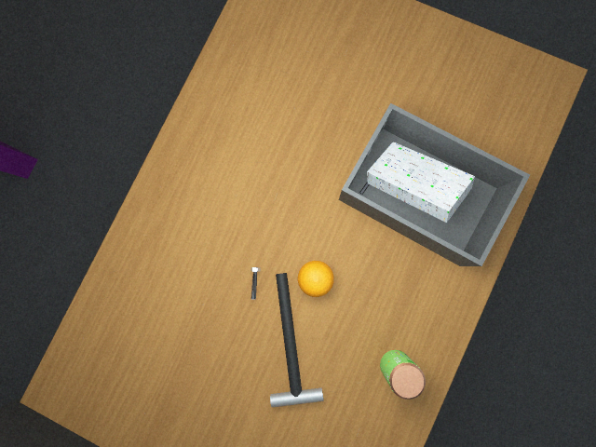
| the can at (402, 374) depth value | 73.8cm |
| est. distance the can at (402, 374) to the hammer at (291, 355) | 23.4cm |
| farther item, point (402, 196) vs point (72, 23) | Point (72, 23) |
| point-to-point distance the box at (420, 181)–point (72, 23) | 174.0cm |
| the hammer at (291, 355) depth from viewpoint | 84.6cm |
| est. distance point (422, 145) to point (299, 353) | 52.8cm |
